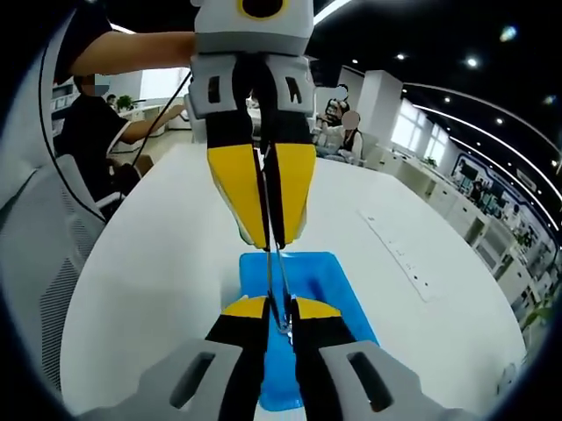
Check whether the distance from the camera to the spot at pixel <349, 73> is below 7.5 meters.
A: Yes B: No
A
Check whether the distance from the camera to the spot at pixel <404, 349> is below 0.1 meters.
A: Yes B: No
B
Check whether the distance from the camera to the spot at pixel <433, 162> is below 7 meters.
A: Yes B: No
A
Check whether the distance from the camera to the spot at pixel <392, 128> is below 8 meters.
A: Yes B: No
A
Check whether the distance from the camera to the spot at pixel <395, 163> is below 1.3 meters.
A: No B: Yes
A
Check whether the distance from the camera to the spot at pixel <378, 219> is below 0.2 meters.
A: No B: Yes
A
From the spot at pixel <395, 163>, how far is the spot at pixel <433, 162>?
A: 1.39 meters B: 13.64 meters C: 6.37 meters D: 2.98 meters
D
